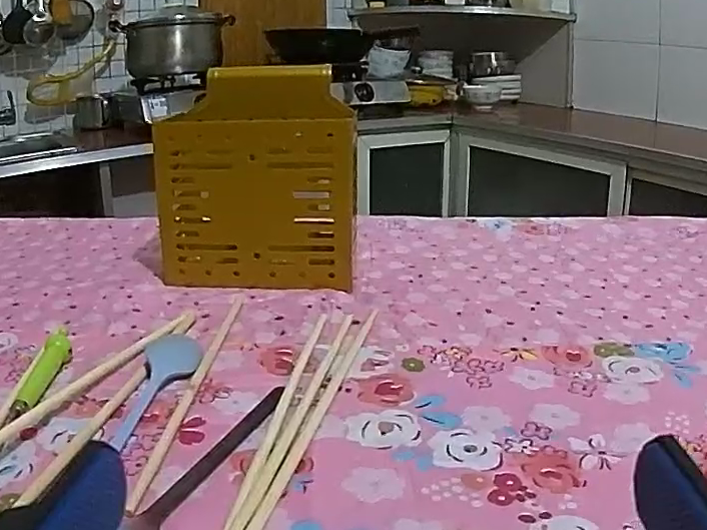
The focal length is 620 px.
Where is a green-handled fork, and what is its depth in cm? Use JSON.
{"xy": [37, 372], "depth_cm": 31.1}
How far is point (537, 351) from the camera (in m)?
0.37
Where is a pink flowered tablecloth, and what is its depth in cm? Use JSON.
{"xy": [576, 405], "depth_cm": 31.4}
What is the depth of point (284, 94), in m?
0.50
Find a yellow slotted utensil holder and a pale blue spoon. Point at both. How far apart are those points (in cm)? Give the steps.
Yellow slotted utensil holder: pixel (255, 194), depth ≈ 44.8 cm
Pale blue spoon: pixel (160, 380), depth ≈ 31.9 cm
Gap across the image ≈ 11.7 cm
Depth gap = 44.8 − 31.9 = 12.9 cm
Distance = √(gap across the image² + depth gap²) = √(11.7² + 12.9²) = 17.4 cm
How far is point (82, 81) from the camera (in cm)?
152.6
